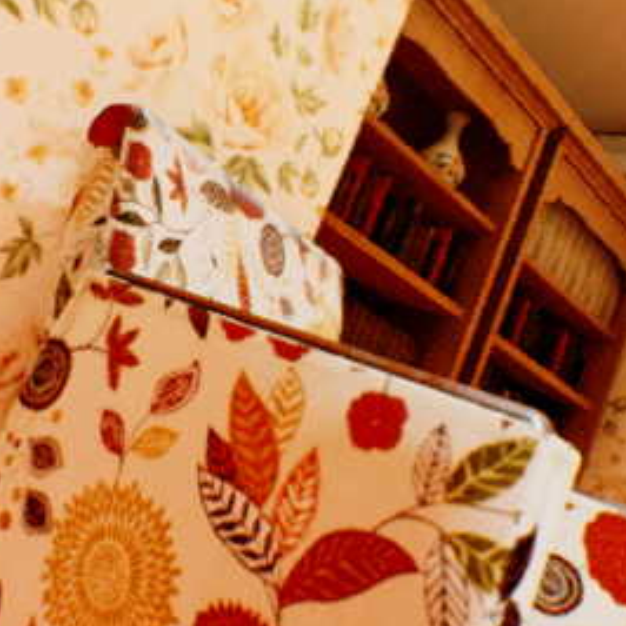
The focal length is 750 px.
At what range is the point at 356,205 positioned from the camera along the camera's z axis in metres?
2.88

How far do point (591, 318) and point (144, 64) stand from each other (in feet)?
10.5

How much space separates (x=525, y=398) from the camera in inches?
183

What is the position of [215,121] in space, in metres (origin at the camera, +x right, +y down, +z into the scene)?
(-0.25, -0.49, 1.85)

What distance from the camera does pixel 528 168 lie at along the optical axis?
3470 millimetres

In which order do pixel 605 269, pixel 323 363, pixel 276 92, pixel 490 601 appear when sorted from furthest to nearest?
pixel 605 269
pixel 276 92
pixel 323 363
pixel 490 601

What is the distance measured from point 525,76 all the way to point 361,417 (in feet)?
9.14

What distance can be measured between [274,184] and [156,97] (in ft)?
1.45

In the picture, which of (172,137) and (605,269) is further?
(605,269)

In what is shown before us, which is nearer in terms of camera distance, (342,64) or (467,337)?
(342,64)

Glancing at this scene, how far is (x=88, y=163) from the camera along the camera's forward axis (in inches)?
49.2

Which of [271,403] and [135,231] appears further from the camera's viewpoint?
[135,231]

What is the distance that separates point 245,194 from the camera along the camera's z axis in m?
1.55

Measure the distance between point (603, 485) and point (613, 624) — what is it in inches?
125

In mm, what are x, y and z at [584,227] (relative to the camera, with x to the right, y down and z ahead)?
(1316, -454, 4020)

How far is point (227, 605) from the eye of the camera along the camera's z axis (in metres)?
0.79

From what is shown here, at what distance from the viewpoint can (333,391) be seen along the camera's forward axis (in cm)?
83

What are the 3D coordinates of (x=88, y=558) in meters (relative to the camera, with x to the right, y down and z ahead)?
(-0.27, 0.29, 0.89)

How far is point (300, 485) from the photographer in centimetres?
80

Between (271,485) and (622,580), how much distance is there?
0.88 metres

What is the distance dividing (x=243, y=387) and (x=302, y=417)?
0.09m

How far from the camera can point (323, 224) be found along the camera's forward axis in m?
2.71

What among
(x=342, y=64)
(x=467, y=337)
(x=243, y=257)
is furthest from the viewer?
(x=467, y=337)
